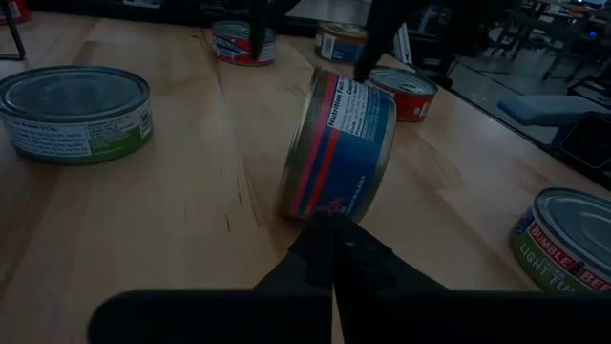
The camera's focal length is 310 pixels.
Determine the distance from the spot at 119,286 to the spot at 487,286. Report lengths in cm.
Approx. 18.8 centimetres
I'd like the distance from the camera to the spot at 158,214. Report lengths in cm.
Approx. 17.1 centimetres
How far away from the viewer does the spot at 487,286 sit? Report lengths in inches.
Approx. 6.8 inches
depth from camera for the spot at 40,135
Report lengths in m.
Approx. 0.175 metres
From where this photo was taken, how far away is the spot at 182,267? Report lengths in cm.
Approx. 14.8 centimetres
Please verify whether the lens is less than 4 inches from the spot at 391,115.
No
